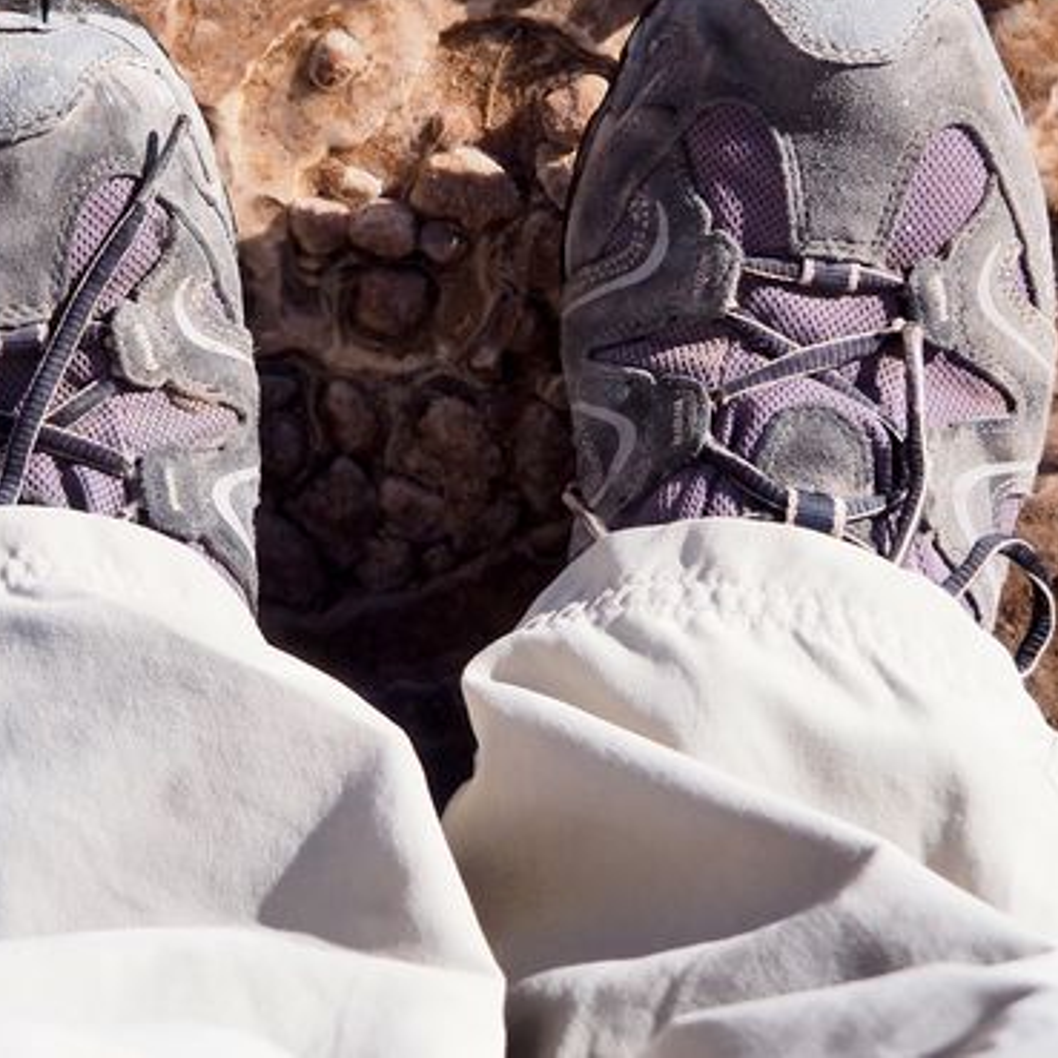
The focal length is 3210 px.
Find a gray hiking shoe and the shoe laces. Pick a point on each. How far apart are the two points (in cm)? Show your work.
Gray hiking shoe: pixel (815, 262), depth ≈ 68.6 cm
Shoe laces: pixel (873, 508), depth ≈ 65.9 cm
Offset in the image plane ≈ 5.2 cm
Depth offset = 68.6 − 65.9 = 2.7 cm
Distance = √(offset in the image plane² + depth offset²) = √(5.2² + 2.7²) = 5.9 cm
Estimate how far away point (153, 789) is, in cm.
57.6
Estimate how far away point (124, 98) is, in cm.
68.4
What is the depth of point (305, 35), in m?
0.728
